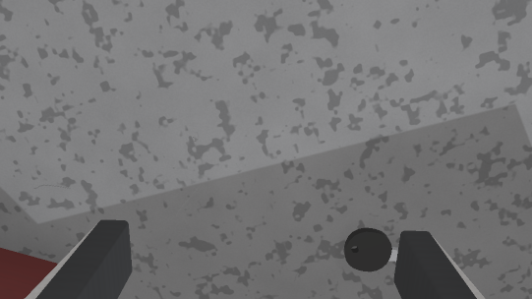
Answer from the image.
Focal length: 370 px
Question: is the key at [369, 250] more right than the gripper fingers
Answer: yes

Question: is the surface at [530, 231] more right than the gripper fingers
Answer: yes

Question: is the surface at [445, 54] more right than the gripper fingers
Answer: yes

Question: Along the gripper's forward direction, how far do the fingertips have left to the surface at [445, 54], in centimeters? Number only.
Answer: 8.0

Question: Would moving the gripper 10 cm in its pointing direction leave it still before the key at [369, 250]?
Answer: no

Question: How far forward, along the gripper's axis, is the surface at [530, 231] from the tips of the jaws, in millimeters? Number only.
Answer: 81

